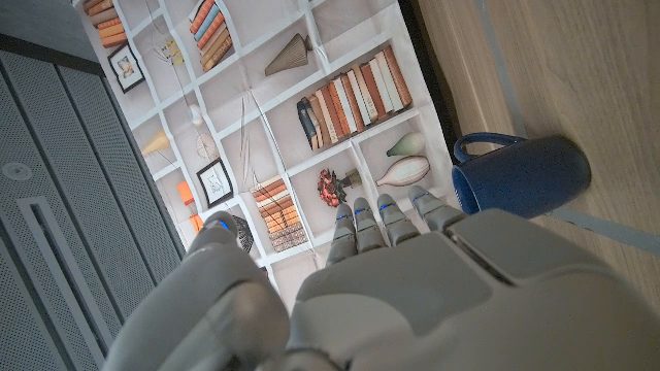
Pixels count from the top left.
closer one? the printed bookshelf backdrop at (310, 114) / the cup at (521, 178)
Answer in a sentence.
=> Of the printed bookshelf backdrop at (310, 114) and the cup at (521, 178), the lower depth value goes to the cup.
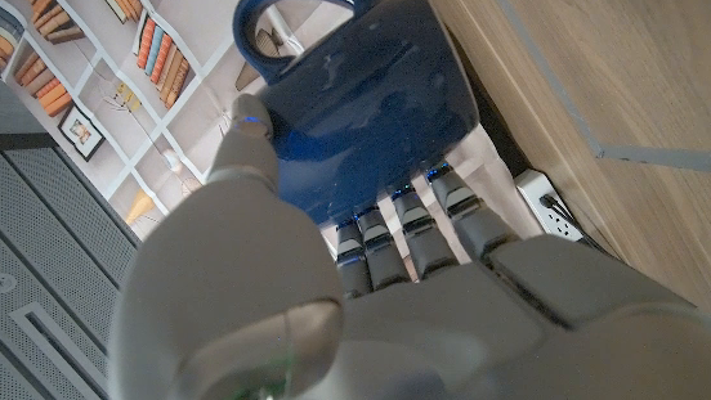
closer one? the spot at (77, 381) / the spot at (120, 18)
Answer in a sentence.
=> Of the spot at (77, 381) and the spot at (120, 18), the lower depth value goes to the spot at (120, 18).
